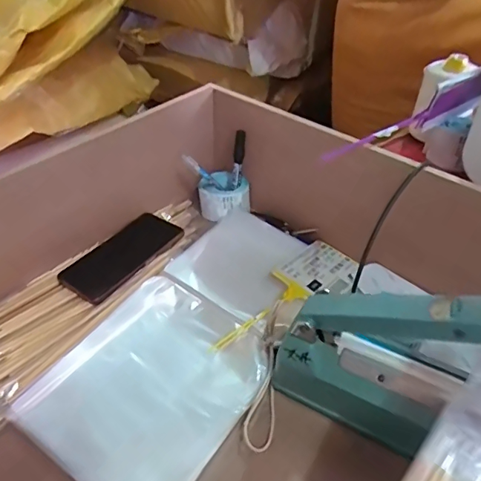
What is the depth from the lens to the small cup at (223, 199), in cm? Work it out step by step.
Opposite edges: (198, 196), (249, 196)
Real span across the view: about 7.9 cm
Span in pixels = 249 - 198 = 51 px
Focal length: about 460 px
Depth = focal length * real span / span in pixels = 460 * 7.9 / 51 = 71.3 cm
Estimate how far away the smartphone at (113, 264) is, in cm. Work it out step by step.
Opposite edges: (74, 292), (172, 223)
Real span across the view: about 16.1 cm
Span in pixels = sqrt((172 - 74)^2 + (292 - 223)^2) = 120 px
Depth = focal length * real span / span in pixels = 460 * 16.1 / 120 = 61.7 cm
